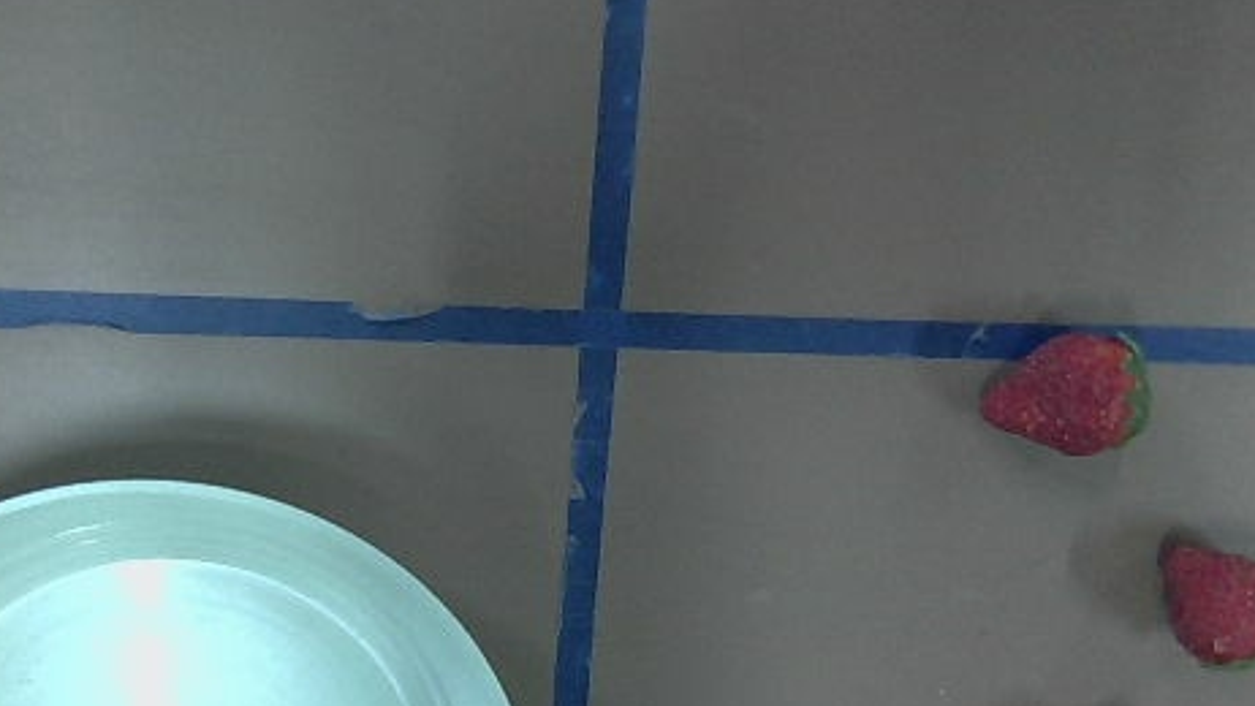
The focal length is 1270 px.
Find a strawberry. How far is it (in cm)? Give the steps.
Position in the image: (1071, 395)
Edge pixels: (1064, 335), (1064, 452)
Apparent size = 452 − 335 = 117 px
Actual size ≈ 2.9 cm
Distance = focal length × actual size / apparent size = 1270 × 2.9 / 117 = 31.5 cm
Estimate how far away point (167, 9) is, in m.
0.299
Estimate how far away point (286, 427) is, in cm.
32.8
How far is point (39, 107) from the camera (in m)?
0.303
